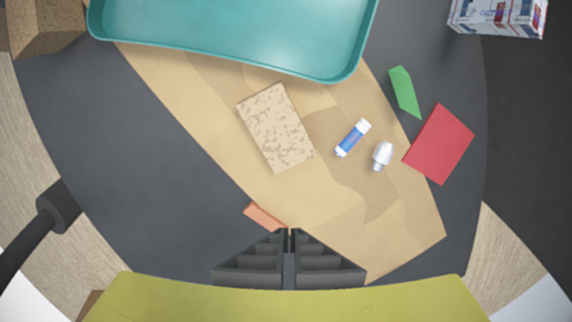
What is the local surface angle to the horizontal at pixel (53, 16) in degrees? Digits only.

90

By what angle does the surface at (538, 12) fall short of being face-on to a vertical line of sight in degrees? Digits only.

1

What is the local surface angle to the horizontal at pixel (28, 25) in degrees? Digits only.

0

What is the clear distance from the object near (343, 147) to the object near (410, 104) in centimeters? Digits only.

4

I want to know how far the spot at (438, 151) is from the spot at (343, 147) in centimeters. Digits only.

14

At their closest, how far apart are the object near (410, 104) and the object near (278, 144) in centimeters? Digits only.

11

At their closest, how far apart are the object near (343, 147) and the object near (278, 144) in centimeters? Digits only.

2

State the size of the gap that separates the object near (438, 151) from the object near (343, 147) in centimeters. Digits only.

7

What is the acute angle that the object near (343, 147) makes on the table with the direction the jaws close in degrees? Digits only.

52

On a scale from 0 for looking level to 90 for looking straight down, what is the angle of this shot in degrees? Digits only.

65

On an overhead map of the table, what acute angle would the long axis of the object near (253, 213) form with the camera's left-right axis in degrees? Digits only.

43

